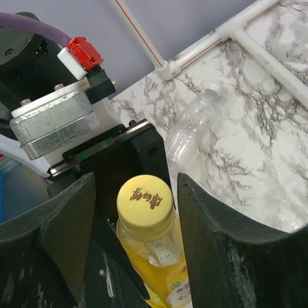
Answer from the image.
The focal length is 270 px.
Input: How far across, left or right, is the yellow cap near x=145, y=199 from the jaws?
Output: right: 6mm
